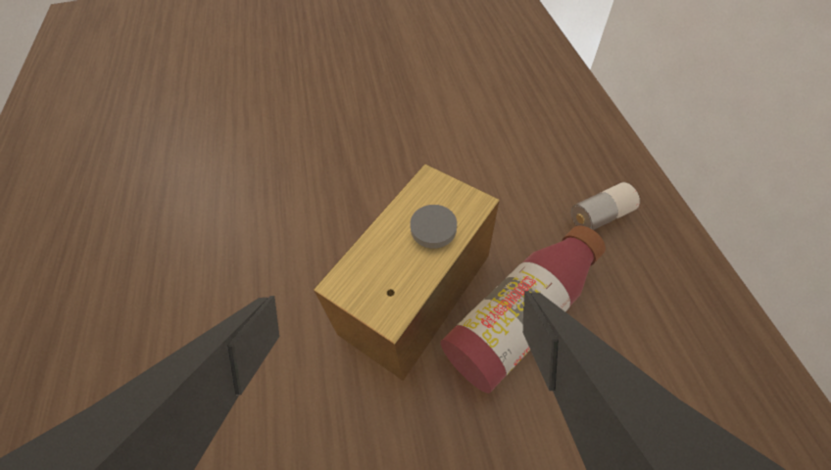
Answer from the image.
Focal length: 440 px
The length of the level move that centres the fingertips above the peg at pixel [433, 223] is 10.5 cm.
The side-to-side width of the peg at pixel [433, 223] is 3.1 cm.
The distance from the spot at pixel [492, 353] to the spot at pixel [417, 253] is 7.9 cm.
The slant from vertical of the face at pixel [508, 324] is 78 degrees.
